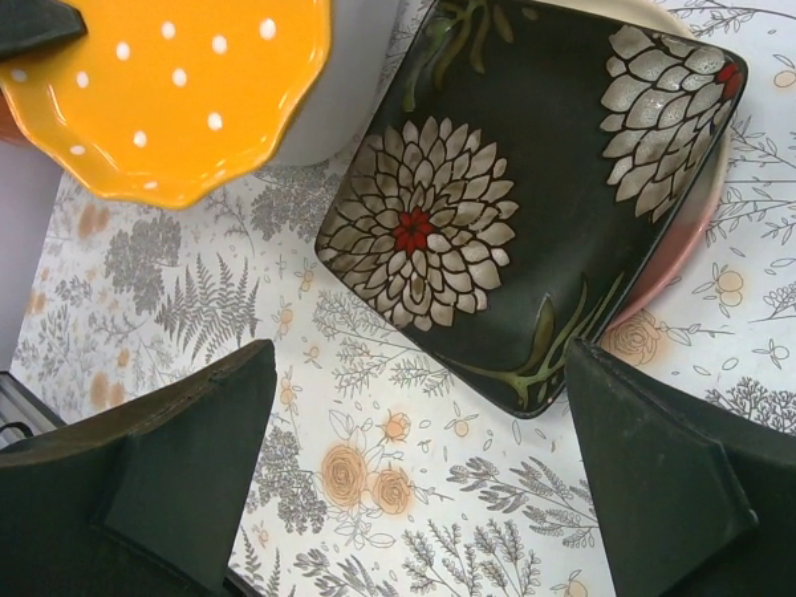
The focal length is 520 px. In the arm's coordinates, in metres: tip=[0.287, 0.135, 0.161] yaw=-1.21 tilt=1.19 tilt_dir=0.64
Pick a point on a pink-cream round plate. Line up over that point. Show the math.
Pink-cream round plate: at (600, 0)
Spot straight below the gripper: (585, 376)
Offset right in the picture ≈ 0.027 m
Offset up in the picture ≈ 0.200 m
Picture right, in the arm's axes = (cos(yaw), sin(yaw)) = (cos(-1.21), sin(-1.21)) = (0.353, -0.936)
Picture up, in the arm's axes = (-sin(yaw), cos(yaw)) = (0.936, 0.353)
Move = offset right × picture right + offset up × picture up = 0.027 × (0.353, -0.936) + 0.200 × (0.936, 0.353) = (0.197, 0.045) m
New position = tip + move = (0.287, 0.135) + (0.197, 0.045) = (0.484, 0.180) m
Length of the move = √(0.197² + 0.045²) = 0.202 m
Lined up before the move (within 0.02 m)? 0.202 ≥ 0.02, so no
